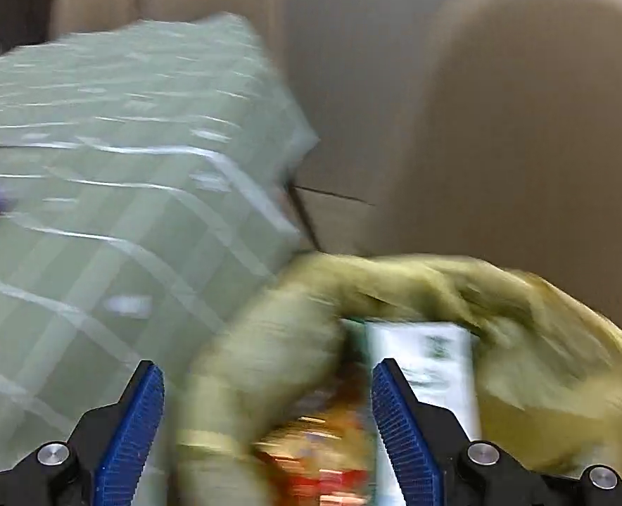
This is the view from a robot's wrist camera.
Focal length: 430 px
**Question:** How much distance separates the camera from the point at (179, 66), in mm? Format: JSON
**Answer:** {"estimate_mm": 427}

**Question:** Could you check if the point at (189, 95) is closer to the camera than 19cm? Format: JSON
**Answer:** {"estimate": false}

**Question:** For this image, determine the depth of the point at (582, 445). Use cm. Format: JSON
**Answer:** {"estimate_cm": 18.1}

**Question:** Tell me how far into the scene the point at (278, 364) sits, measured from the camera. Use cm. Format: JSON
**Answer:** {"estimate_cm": 21.8}

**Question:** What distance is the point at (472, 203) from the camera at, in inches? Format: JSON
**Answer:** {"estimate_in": 17.1}

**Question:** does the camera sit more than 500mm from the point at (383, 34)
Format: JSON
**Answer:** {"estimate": true}

